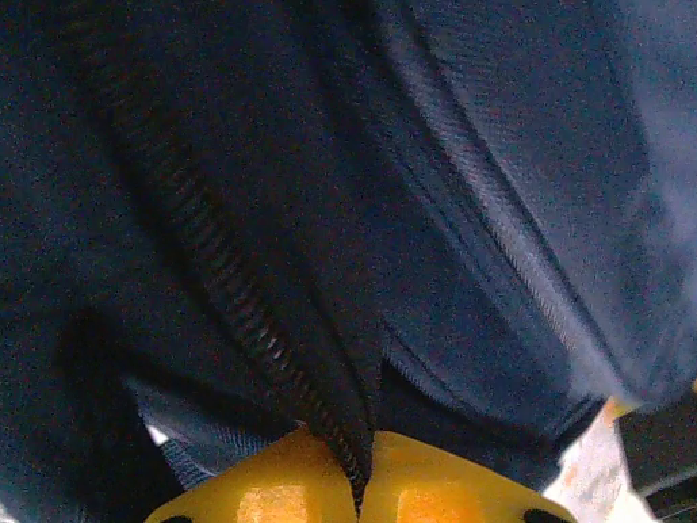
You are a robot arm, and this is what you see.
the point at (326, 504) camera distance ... 3 in
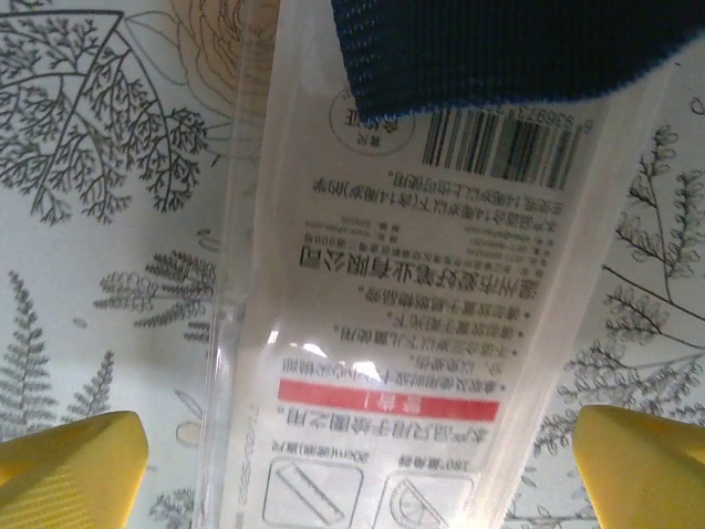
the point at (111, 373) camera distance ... 4 in
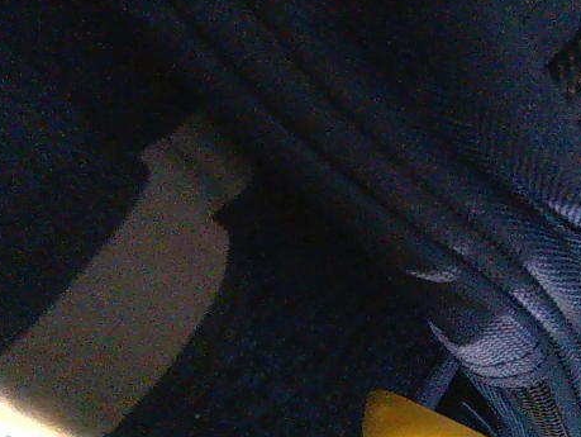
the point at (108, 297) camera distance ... 3 in
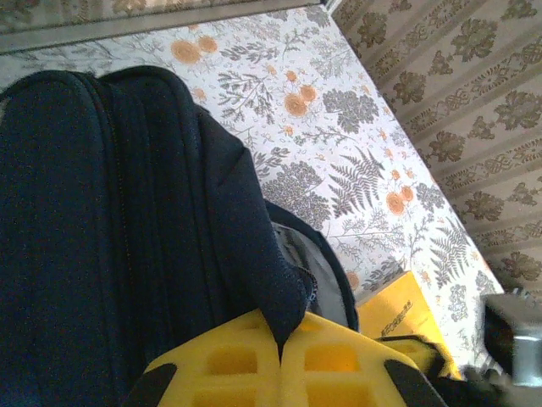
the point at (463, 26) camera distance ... 22 in
